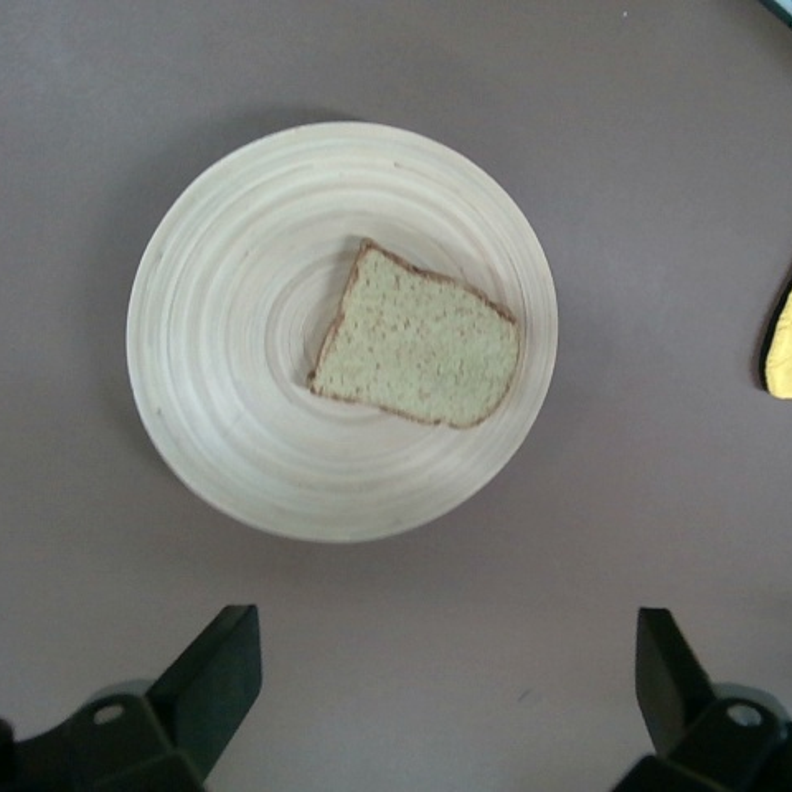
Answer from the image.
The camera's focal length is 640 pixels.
the plate seen at <220, 264> lateral position vs fingertips (inches; positive means right) = -6.5
the toast seen at <418, 337> lateral offset from jaws (inches; positive means right) = -1.7
forward gripper travel left to the toast seen at <418, 337> (inches) = 12.5
